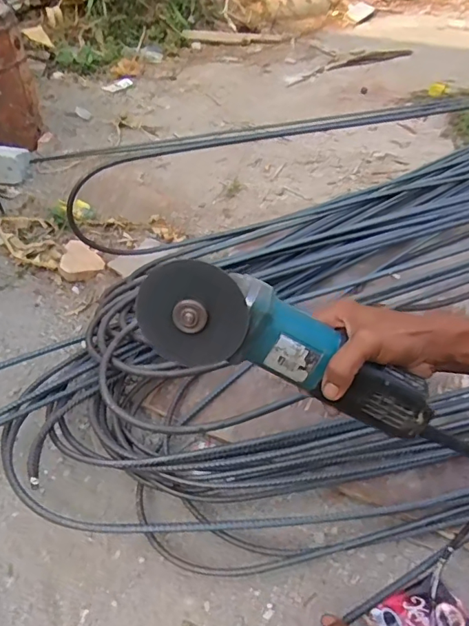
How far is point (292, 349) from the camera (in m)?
0.416
